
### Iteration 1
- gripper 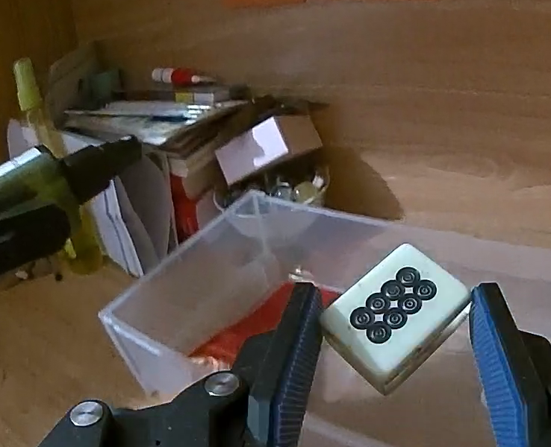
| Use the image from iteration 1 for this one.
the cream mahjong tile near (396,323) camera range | 109 millimetres. |
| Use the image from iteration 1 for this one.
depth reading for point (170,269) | 307 millimetres. |

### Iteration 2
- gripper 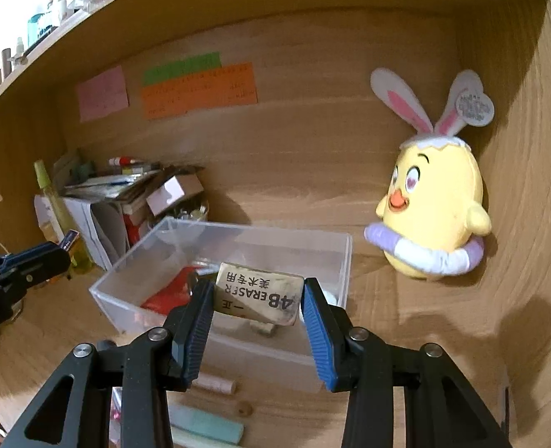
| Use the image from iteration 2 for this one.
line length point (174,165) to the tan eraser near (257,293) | 383 millimetres. |
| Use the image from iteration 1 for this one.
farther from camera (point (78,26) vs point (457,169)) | Point (78,26). |
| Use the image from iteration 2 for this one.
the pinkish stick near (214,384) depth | 199 millimetres. |
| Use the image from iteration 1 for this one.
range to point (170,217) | 431 millimetres. |
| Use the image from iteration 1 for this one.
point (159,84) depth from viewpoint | 506 millimetres. |
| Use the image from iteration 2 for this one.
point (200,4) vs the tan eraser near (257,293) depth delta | 84 millimetres. |
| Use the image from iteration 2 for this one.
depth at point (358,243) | 384 millimetres. |
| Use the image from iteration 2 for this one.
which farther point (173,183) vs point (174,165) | Point (174,165). |
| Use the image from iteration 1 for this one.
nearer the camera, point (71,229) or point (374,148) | Point (71,229). |
